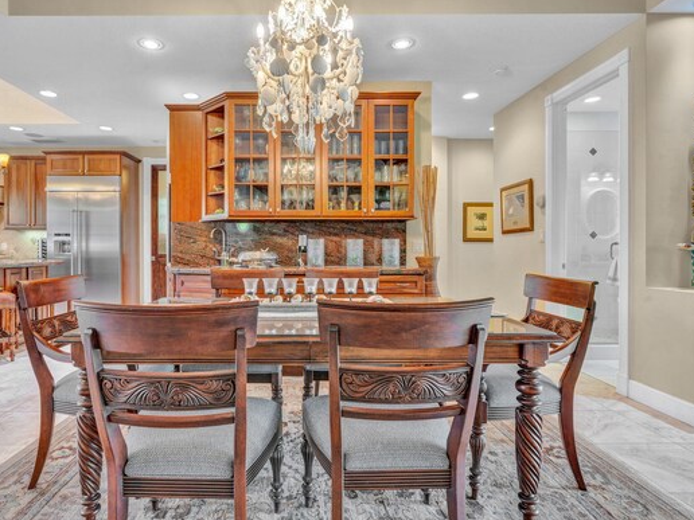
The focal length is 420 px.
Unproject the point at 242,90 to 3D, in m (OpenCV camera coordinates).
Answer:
(-1.04, -1.68, 4.02)

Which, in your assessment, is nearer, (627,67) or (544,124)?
(627,67)

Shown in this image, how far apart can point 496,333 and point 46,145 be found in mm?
7200

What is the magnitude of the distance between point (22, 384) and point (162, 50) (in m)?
2.80

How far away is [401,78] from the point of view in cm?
398

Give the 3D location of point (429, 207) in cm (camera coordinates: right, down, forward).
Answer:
(77, -50, 402)

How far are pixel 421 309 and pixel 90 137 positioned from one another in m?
6.28

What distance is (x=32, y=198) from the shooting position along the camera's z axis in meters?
5.83

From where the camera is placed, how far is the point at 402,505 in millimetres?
1715

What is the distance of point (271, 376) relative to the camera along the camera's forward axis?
1.98 m

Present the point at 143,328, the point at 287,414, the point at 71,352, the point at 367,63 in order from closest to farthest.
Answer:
the point at 143,328
the point at 71,352
the point at 287,414
the point at 367,63

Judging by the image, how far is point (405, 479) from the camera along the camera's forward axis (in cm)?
123

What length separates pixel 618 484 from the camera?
194 centimetres

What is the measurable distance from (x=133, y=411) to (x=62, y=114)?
206 inches

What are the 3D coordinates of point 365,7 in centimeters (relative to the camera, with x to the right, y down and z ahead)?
(12, -174, 283)

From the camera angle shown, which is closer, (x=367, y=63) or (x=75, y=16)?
(x=75, y=16)

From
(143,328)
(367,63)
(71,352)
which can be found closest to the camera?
(143,328)

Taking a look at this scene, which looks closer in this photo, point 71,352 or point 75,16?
point 71,352

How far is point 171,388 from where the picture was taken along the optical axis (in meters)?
1.08

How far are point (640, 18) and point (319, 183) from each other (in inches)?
104

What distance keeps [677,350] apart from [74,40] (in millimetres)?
4640

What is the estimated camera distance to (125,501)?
1.17 m

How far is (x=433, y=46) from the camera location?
3288mm
